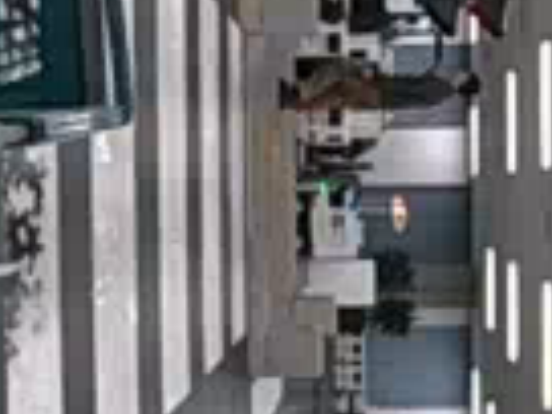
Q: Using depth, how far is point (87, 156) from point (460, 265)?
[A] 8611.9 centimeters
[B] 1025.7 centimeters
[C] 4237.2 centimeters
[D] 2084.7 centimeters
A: B
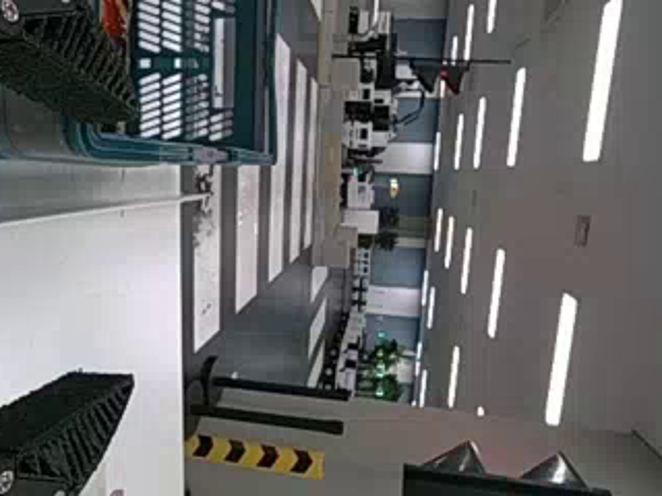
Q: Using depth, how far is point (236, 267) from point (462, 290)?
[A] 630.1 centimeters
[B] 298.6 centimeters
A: A
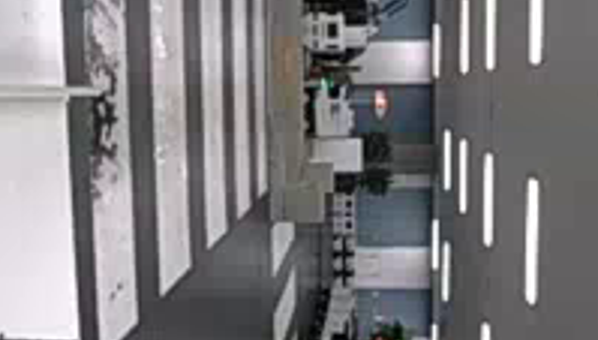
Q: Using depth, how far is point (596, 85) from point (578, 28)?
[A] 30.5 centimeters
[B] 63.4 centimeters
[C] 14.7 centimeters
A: B
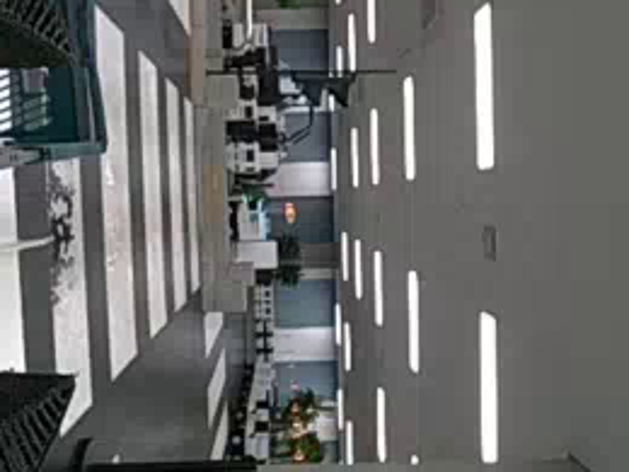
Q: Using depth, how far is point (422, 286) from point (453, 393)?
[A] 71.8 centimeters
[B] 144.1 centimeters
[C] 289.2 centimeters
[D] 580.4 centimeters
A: B
